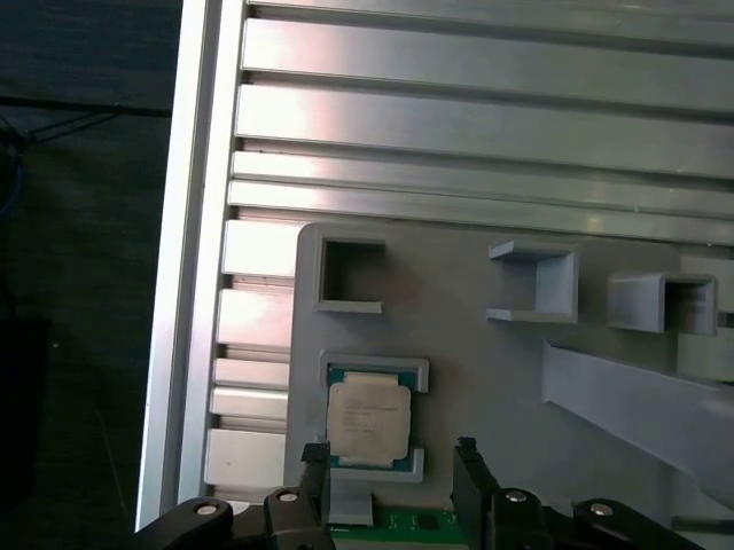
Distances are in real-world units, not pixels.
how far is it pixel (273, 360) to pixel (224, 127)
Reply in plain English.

About 138 mm.

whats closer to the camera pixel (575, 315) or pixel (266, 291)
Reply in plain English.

Pixel (575, 315) is nearer.

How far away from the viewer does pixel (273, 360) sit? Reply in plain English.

Its depth is about 261 mm.

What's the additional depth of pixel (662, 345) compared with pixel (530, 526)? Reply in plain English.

Roughly 161 mm.

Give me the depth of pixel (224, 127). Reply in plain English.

263 mm, roughly.

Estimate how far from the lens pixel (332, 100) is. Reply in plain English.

It's roughly 265 mm from the lens.

